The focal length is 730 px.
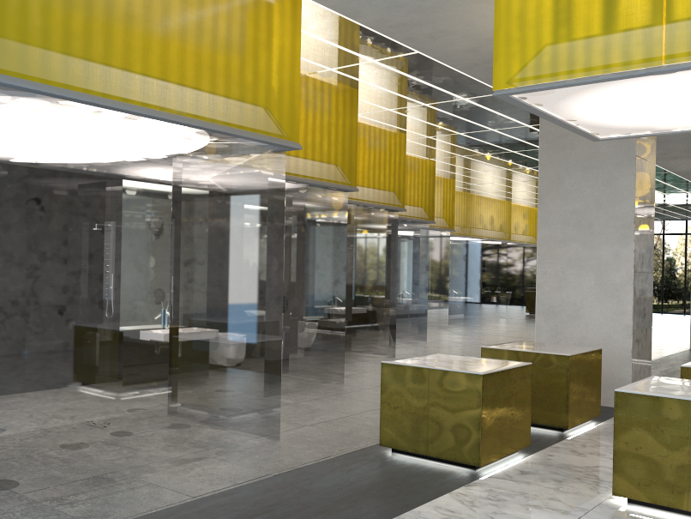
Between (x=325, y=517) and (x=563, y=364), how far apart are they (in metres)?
5.56

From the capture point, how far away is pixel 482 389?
867 cm

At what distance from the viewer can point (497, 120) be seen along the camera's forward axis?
60.3ft

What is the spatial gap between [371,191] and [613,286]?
21.2 feet

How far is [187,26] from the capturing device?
26.2ft

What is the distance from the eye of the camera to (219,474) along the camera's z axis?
25.8 ft

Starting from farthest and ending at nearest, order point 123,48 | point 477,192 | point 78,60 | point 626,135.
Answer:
point 477,192 > point 626,135 > point 123,48 > point 78,60

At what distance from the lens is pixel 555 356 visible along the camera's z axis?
11.3 meters

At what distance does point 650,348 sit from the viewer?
14795 mm

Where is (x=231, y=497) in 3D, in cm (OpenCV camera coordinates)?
(-113, 236, 716)

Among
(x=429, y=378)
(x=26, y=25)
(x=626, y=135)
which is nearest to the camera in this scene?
(x=26, y=25)

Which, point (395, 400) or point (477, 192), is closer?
point (395, 400)

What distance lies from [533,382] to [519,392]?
1.92 metres

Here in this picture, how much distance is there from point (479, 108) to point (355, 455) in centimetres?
1011

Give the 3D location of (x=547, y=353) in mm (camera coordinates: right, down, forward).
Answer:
(2841, 1369, 11351)

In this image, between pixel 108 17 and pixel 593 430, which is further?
pixel 593 430

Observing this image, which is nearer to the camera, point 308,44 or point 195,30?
point 195,30

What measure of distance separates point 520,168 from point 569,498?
1990 centimetres

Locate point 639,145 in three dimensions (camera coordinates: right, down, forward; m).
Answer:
(4.97, -1.97, 13.93)

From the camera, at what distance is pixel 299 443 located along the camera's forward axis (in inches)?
378

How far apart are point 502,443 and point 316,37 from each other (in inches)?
260

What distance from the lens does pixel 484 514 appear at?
7288mm

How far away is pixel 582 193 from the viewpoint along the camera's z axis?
1423 cm
